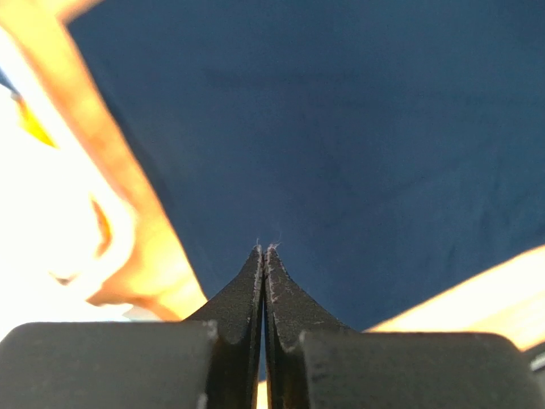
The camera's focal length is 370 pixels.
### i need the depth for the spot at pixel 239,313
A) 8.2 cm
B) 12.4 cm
A)

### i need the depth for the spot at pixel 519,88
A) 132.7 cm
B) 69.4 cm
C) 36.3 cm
C)

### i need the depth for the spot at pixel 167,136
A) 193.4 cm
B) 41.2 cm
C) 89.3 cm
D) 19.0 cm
B)

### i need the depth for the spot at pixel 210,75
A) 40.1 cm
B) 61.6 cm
A)

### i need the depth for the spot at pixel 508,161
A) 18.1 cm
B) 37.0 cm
B)

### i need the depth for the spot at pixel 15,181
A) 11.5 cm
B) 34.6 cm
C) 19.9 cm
B)

